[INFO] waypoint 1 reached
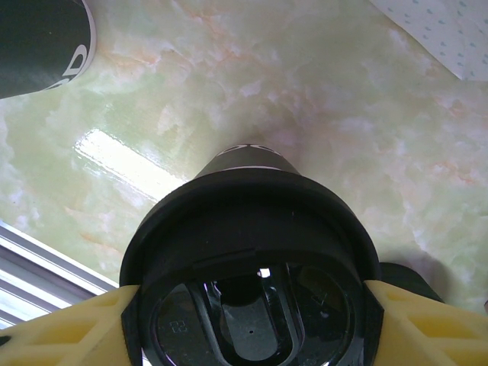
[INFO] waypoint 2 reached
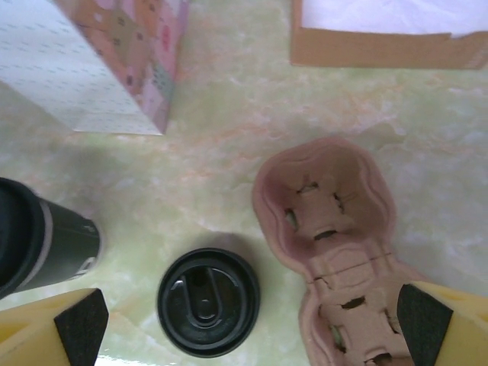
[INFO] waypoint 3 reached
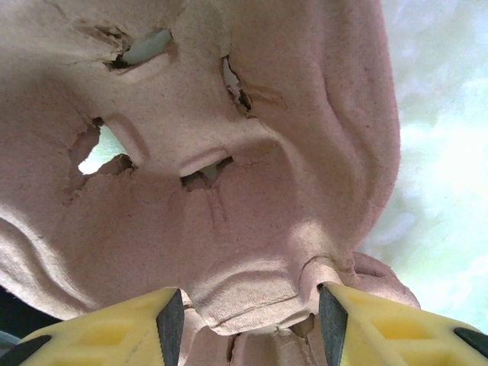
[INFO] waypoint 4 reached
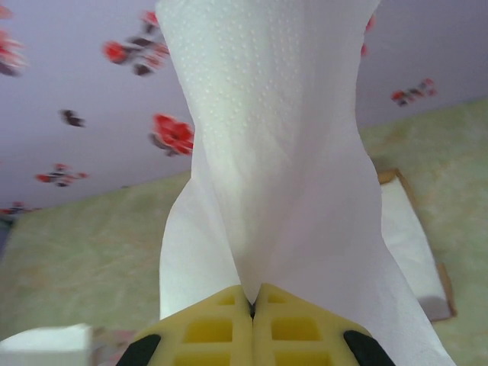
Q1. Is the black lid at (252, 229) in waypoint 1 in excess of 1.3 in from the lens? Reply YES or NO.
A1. YES

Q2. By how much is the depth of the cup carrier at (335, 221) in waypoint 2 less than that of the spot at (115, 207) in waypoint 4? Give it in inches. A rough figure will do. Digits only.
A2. 16

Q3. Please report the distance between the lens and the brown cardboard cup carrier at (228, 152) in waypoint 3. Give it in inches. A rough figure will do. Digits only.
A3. 4

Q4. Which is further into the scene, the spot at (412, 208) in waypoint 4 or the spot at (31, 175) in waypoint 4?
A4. spot at (31, 175) in waypoint 4

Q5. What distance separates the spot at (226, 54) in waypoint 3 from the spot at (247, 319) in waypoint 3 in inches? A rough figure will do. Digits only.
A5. 3

